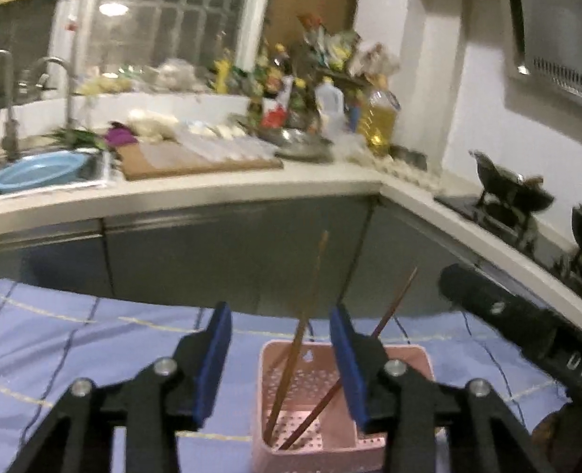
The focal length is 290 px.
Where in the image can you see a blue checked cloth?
(38, 371)

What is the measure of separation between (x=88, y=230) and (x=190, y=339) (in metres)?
0.495

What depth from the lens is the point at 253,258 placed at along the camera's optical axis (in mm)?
708

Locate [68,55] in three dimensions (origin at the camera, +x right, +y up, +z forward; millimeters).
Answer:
(-727, 610, 607)

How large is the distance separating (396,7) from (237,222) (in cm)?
114.9

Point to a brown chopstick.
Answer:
[299,338]

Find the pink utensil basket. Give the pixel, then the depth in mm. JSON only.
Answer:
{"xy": [369, 463], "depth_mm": 202}

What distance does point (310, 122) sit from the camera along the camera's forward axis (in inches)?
40.87

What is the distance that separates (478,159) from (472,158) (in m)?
0.609

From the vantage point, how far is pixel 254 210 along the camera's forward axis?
2.108 ft

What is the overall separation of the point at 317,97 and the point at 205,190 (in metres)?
0.672

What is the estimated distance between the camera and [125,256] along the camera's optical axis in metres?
0.510

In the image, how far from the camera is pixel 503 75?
82.2cm

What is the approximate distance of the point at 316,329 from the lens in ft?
1.378

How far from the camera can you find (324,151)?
2.960 feet

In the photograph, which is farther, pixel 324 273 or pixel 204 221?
pixel 324 273

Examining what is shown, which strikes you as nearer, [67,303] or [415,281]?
[67,303]

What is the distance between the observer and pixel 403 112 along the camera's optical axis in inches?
44.66

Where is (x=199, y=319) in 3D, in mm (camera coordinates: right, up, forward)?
(-127, -117, 383)

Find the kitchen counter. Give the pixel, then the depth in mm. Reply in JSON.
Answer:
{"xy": [227, 187], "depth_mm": 574}
